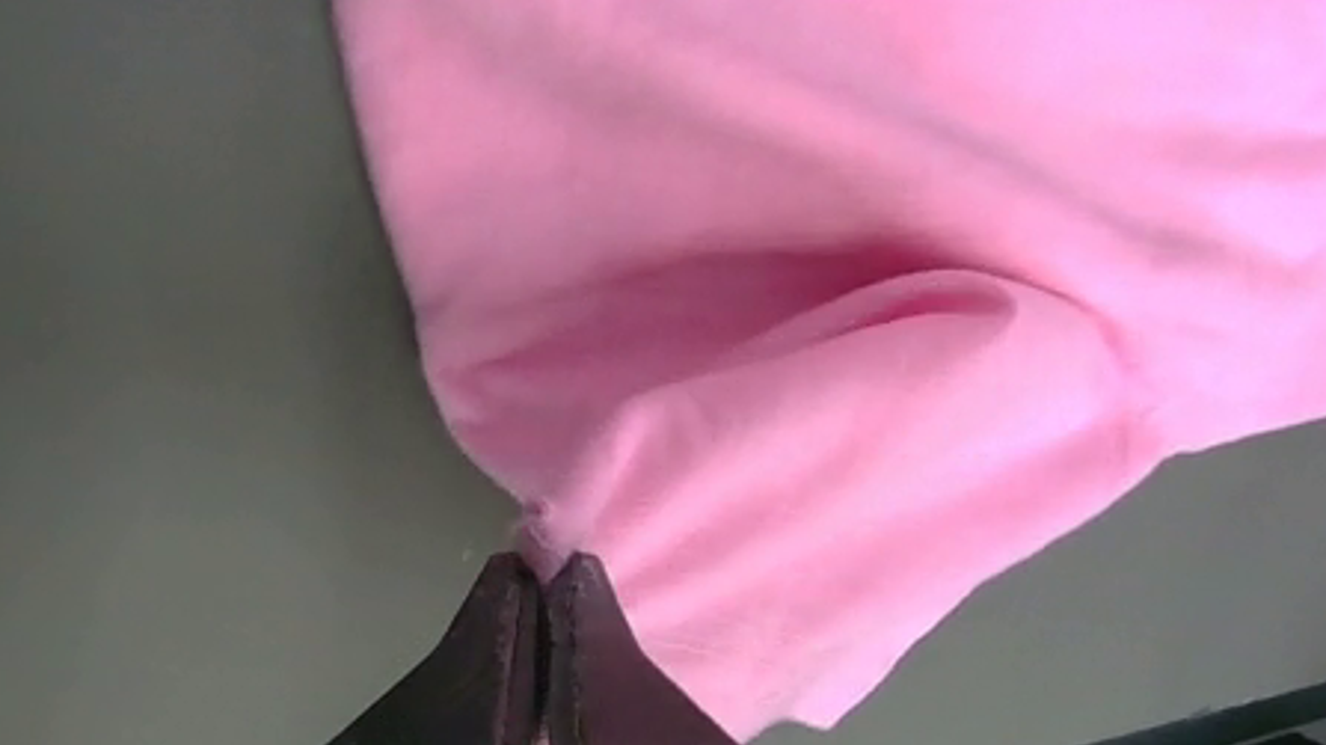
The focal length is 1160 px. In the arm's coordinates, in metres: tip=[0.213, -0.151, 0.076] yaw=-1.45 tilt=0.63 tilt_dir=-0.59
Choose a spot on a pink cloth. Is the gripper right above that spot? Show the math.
Pink cloth: pixel (915, 126)
Going straight down, the gripper lands at: (386, 409)
Error right in the picture ≈ 0.101 m
Error up in the picture ≈ 0.043 m
Picture right, in the arm's axes = (cos(yaw), sin(yaw)) = (cos(-1.45), sin(-1.45)) = (0.121, -0.993)
Picture up, in the arm's axes = (-sin(yaw), cos(yaw)) = (0.993, 0.121)
Move = error right × picture right + error up × picture up = 0.101 × (0.121, -0.993) + 0.043 × (0.993, 0.121) = (0.055, -0.095) m
Goal = tip + move = (0.213, -0.151) + (0.055, -0.095) = (0.268, -0.246) m
Distance to move = √(0.055² + (-0.095)²) = 0.110 m
Lined up (within 0.02 m)? 0.110 ≥ 0.02, so no
